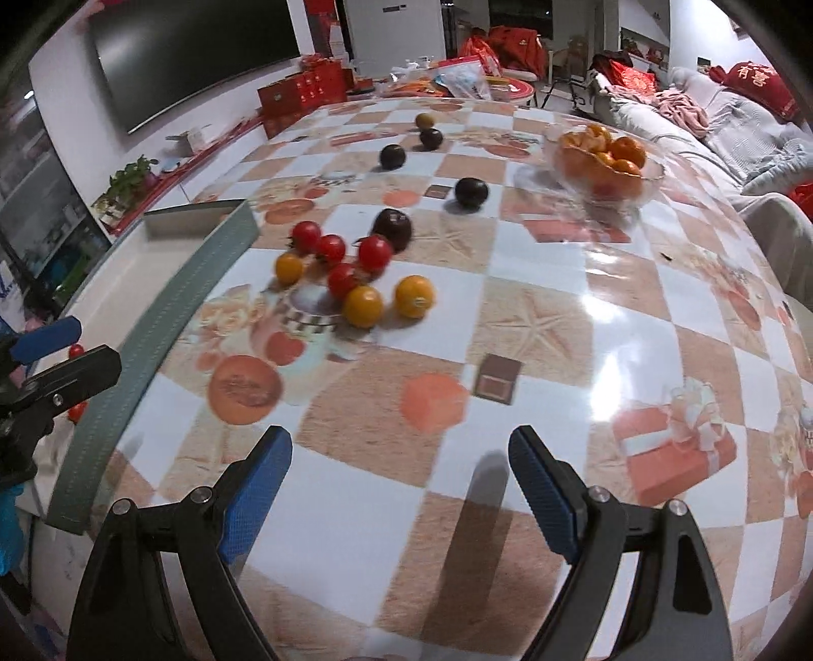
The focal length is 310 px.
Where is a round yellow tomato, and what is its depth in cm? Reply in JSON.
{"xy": [413, 292], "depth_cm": 15.4}
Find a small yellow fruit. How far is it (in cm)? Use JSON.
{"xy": [289, 267], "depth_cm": 18.5}
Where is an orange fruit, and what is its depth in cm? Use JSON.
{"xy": [625, 148], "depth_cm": 18.9}
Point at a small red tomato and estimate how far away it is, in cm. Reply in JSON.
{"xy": [331, 248], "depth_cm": 18.3}
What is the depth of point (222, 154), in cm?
150.7
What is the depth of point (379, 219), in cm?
18.8
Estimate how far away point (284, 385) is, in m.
0.15
